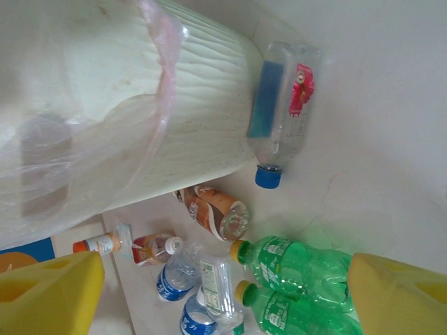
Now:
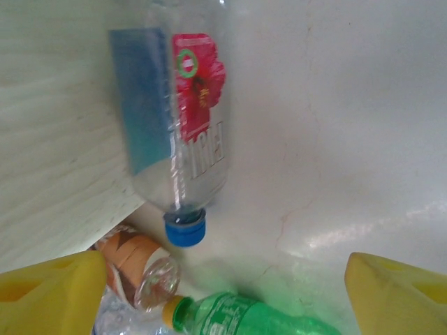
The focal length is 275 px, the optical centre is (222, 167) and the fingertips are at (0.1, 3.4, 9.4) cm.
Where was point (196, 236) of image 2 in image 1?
[274, 182]
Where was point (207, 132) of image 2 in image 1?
[298, 115]
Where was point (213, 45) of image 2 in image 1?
[311, 73]
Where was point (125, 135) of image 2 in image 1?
[253, 112]
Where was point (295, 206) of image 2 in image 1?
[340, 171]
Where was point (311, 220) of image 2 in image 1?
[349, 181]
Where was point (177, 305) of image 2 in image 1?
[240, 244]
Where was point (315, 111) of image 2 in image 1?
[360, 113]
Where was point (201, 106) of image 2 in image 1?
[300, 99]
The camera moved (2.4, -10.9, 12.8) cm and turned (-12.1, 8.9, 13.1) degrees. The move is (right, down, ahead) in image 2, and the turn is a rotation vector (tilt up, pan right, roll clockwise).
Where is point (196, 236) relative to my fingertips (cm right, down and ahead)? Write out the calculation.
In image 1: (274, 182)
Lens distortion: small
Without the rotation = (274, 182) rotated by (12.1, -8.9, -13.1) degrees = (227, 117)
Disparity in y = 117 − 236 = -119 px
Pixels from centre = 117 − 167 = -50 px
Depth = (focal length × move down − pixels from centre × move ahead) ÷ disparity = (275 × (-10.9) − (-50) × 12.8) ÷ (-119) = (-2997.5 − (-640)) ÷ (-119) = -2357.5 ÷ (-119) = 19.8 cm
Right of the camera = (x − centre x) × depth ÷ focal length = (196 − 222) × 19.8 ÷ 275 = -1.9 cm
Down from the camera = (y − centre y) × depth ÷ focal length = (236 − 167) × 19.8 ÷ 275 = 5.0 cm
From the fingertips = (right, down, depth) − fingertips = (-1.9, 5.0, 19.8) − (0.1, 3.4, 9.4) = (-2.0, 1.6, 10.4) cm
Between the fingers? no
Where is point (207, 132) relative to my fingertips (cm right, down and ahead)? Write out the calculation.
In image 1: (298, 115)
Lens distortion: small
Without the rotation = (298, 115) rotated by (12.1, -8.9, -13.1) degrees = (236, 42)
Disparity in y = 42 − 132 = -90 px
Pixels from centre = 42 − 167 = -125 px
Depth = (focal length × move down − pixels from centre × move ahead) ÷ disparity = (275 × (-10.9) − (-125) × 12.8) ÷ (-90) = (-2997.5 − (-1600)) ÷ (-90) = -1397.5 ÷ (-90) = 15.5 cm
Right of the camera = (x − centre x) × depth ÷ focal length = (207 − 222) × 15.5 ÷ 275 = -0.8 cm
Down from the camera = (y − centre y) × depth ÷ focal length = (132 − 167) × 15.5 ÷ 275 = -2.0 cm
From the fingertips = (right, down, depth) − fingertips = (-0.8, -2.0, 15.5) − (0.1, 3.4, 9.4) = (-0.9, -5.4, 6.1) cm
Between the fingers? no
